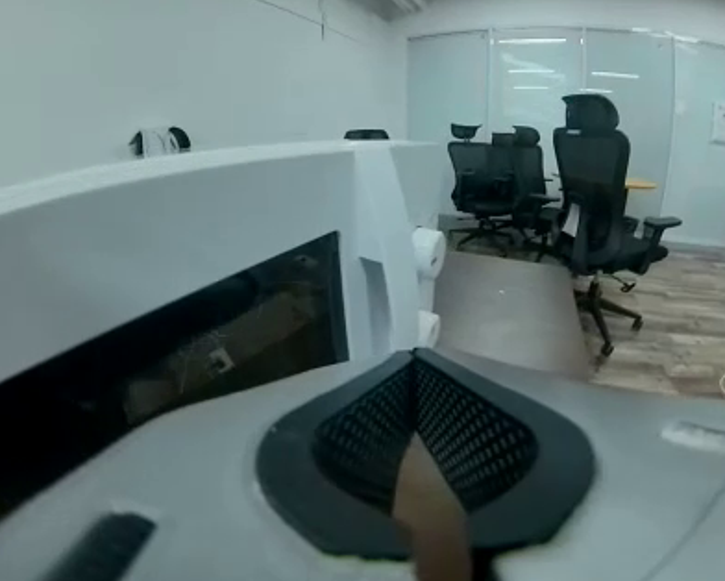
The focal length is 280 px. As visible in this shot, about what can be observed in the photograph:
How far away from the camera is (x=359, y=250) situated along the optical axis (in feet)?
0.504

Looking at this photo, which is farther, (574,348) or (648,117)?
(648,117)

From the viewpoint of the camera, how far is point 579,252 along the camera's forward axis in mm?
1095

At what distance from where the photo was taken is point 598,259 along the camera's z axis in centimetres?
101.6

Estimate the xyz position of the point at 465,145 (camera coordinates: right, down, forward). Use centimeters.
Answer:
(99.3, -139.3, 233.6)

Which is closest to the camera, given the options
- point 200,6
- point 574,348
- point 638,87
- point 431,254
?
point 431,254

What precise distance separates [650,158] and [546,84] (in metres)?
1.444

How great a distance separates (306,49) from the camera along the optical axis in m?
1.840

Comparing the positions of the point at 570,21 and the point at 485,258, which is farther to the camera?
the point at 570,21

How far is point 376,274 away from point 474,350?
0.245m

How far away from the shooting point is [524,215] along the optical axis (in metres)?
1.938

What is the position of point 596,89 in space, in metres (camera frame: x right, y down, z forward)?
(2.458, -1.994, 1.804)

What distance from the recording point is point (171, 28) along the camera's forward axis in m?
1.041

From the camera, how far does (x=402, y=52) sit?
105.29 inches

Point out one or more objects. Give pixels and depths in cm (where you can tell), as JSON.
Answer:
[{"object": "knobs", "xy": [426, 252], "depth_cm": 19.7}, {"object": "window", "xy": [100, 378]}]

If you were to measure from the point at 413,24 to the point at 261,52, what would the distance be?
2243 mm

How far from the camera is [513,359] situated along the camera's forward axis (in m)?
0.330

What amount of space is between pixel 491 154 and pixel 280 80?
84.47 inches
